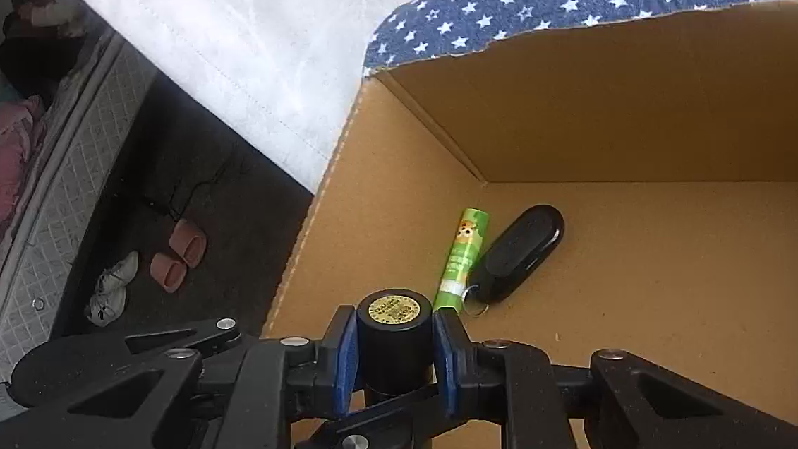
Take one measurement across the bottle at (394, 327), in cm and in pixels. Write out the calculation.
Actual span: about 2.9 cm
Edge pixels: (393, 288), (397, 396)
Apparent span = sqrt((397 - 393)^2 + (396 - 288)^2) = 108 px
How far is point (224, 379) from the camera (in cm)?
8.6
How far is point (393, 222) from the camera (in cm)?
26.4
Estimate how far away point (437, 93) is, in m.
0.254
